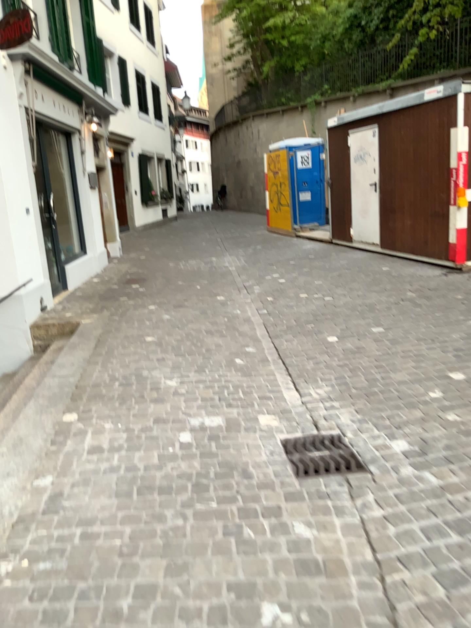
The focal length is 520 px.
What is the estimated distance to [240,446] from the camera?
2963 millimetres

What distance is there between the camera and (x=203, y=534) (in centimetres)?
218

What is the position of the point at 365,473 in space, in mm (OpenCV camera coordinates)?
(653, 817, 2639)

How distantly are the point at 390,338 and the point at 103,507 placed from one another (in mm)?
3134

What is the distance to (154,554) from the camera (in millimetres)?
2059

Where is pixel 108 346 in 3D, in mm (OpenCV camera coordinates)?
(-1197, 314, 4852)

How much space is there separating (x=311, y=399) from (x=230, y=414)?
0.60m

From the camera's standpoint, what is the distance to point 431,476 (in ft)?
8.39

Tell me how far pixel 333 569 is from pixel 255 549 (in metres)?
0.32

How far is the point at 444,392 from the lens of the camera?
3.54 metres

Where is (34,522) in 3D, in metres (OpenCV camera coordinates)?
(-0.89, 0.92, 2.28)

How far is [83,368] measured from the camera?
169 inches

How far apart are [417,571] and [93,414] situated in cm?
216

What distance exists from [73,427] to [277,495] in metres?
1.41

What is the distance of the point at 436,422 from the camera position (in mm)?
3123

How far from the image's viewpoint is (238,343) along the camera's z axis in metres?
4.84

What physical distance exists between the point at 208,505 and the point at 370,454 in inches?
38.4

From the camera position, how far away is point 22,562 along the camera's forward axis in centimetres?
204
